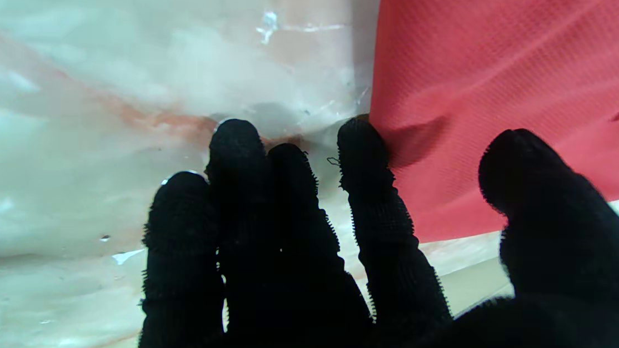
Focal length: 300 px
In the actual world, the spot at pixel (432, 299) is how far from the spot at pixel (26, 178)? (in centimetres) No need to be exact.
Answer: about 14 cm
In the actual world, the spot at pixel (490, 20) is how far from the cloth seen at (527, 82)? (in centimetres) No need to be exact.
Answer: about 5 cm
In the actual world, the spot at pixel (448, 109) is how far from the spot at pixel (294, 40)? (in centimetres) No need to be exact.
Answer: about 6 cm
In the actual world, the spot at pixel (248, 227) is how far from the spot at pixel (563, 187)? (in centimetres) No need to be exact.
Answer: about 8 cm
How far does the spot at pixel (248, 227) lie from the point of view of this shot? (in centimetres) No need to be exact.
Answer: about 9 cm
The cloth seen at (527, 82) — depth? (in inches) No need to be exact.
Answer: about 5 in
